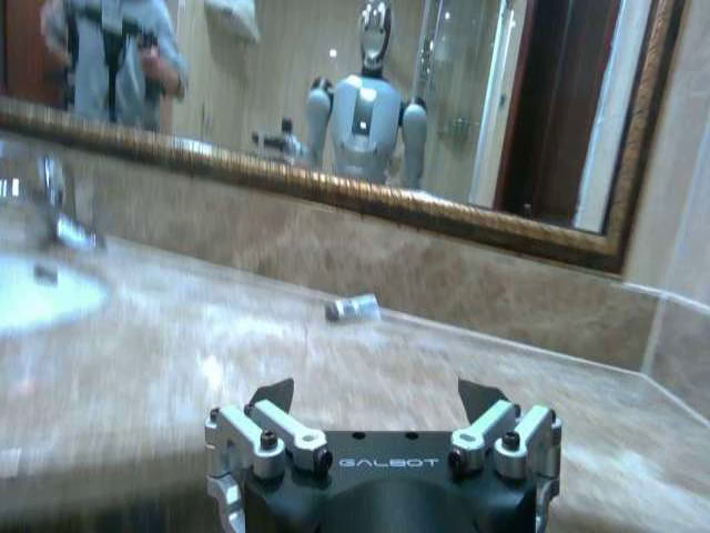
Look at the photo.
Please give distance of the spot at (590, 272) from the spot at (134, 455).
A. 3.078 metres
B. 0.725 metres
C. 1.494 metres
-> B.
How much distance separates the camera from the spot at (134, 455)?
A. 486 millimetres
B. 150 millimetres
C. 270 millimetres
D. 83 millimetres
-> C.
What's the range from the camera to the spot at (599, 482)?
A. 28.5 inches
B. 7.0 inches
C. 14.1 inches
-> C.
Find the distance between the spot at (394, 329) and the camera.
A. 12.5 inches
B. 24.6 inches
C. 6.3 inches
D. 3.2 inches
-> B.
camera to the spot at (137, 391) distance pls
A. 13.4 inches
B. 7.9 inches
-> A.
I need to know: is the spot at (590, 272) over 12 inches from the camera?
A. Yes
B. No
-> A.
